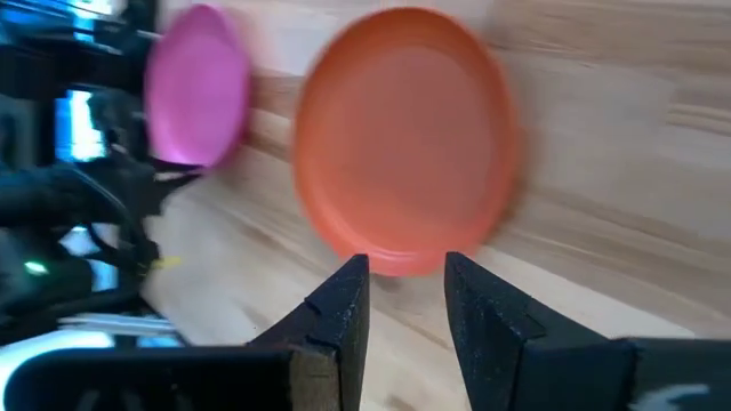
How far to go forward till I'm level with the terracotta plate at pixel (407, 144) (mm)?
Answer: I'd say 196 millimeters.
